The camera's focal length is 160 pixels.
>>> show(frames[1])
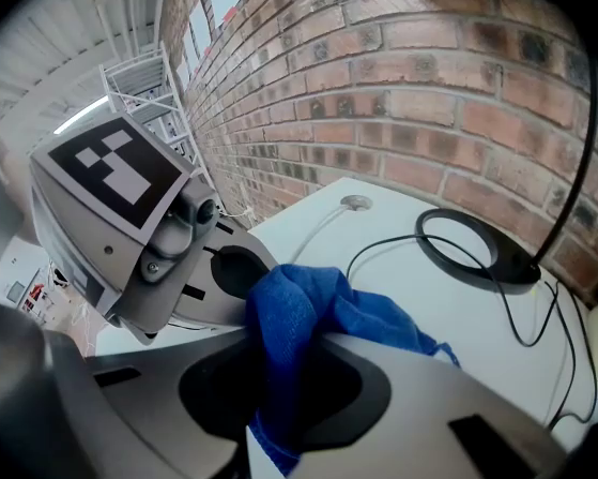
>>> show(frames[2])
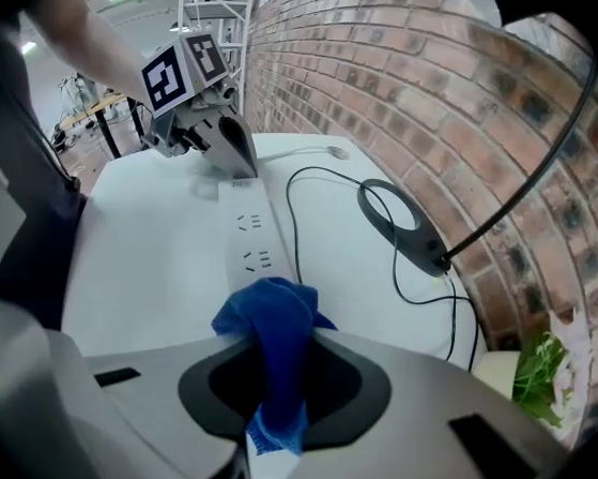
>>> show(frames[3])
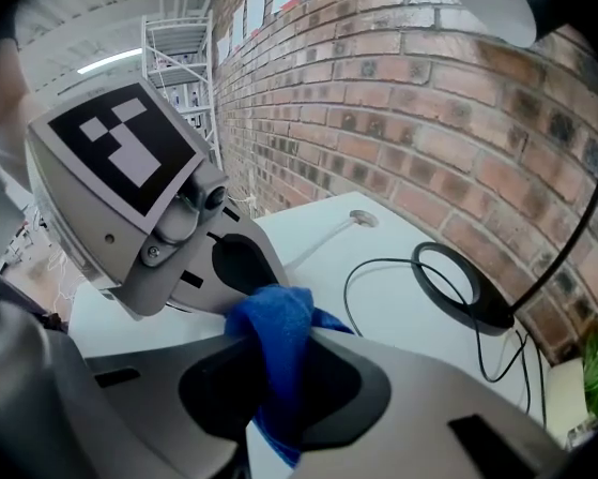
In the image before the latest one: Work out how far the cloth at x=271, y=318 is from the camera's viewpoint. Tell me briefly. It's about 0.089 metres away.
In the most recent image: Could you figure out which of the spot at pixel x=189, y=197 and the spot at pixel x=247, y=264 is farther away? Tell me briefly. The spot at pixel x=247, y=264, I'd say.
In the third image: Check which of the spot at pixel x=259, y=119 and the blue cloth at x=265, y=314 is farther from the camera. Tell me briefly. That's the spot at pixel x=259, y=119.
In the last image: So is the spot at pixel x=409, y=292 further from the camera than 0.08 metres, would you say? yes
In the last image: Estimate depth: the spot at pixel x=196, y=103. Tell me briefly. Close to 1.386 metres.
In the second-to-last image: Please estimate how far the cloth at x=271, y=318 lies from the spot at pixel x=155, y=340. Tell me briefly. Roughly 0.121 metres in a straight line.
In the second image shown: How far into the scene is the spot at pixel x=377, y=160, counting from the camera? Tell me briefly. Somewhere near 0.358 metres.
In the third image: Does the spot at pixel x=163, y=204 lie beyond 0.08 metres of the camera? no
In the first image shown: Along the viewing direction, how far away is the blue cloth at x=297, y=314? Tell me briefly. Around 0.086 metres.
